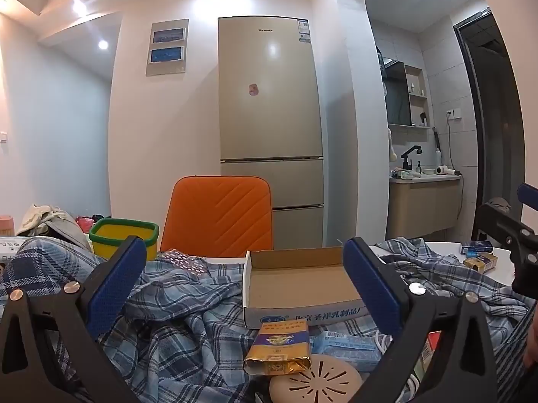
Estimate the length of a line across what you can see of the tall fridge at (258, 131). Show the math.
Physical span ≈ 51.4 cm
Edge pixels: (219, 133), (321, 130)
Span in pixels = √((321 − 219)² + (133 − 130)²) = 102 px
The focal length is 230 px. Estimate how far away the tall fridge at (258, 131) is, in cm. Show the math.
Depth = focal length × physical span ÷ span in pixels = 230 × 51.4 ÷ 102 = 115.9 cm
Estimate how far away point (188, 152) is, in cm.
162.8
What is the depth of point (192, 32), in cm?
159.8
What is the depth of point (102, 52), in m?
2.314
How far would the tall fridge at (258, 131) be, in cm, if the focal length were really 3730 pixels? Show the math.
Depth = focal length × physical span ÷ span in pixels = 3730 × 51.4 ÷ 102 = 1879.6 cm
